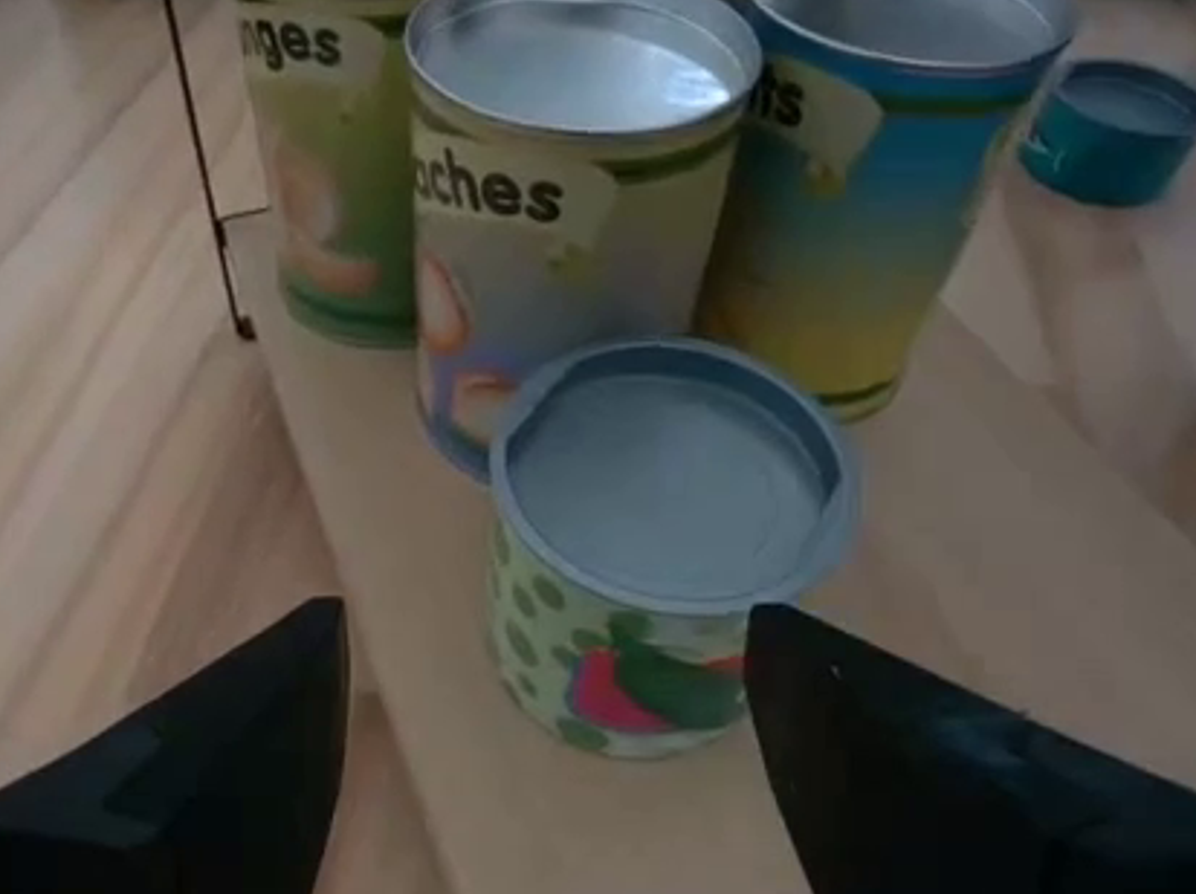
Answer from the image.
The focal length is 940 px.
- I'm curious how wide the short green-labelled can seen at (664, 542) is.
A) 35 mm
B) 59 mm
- B)
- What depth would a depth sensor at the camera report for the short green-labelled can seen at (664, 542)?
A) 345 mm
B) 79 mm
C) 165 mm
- C)
